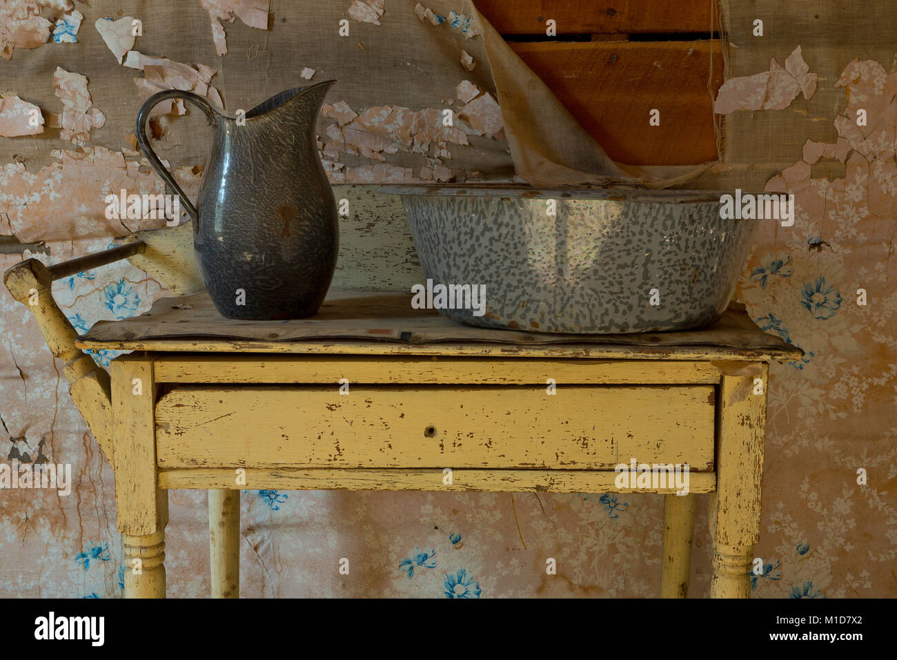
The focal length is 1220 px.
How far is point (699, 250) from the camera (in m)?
1.236
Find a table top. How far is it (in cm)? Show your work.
Pixel: (410, 334)
Endpoints: (92, 328), (797, 350)
Apparent size = √((797 - 92)² + (350 - 328)²) = 705 px
Physical size ≈ 72.1 cm
Distance = focal length · physical size / apparent size = 1220 · 72.1 / 705 = 124.8 cm
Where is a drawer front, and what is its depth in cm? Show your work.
Pixel: (434, 426)
Endpoints: (156, 430), (712, 426)
Apparent size = √((712 - 156)² + (430 - 426)²) = 556 px
Physical size ≈ 57.9 cm
Distance = focal length · physical size / apparent size = 1220 · 57.9 / 556 = 127.0 cm
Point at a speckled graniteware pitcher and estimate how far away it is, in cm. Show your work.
Pixel: (260, 206)
Endpoints: (248, 112), (278, 317)
Apparent size = √((278 - 248)² + (317 - 112)²) = 207 px
Physical size ≈ 22.2 cm
Distance = focal length · physical size / apparent size = 1220 · 22.2 / 207 = 130.8 cm
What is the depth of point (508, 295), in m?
1.268
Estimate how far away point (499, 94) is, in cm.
159.9
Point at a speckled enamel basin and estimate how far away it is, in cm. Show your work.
Pixel: (580, 257)
Endpoints: (416, 244), (739, 268)
Apparent size = √((739 - 416)² + (268 - 244)²) = 324 px
Physical size ≈ 33.0 cm
Distance = focal length · physical size / apparent size = 1220 · 33.0 / 324 = 124.3 cm
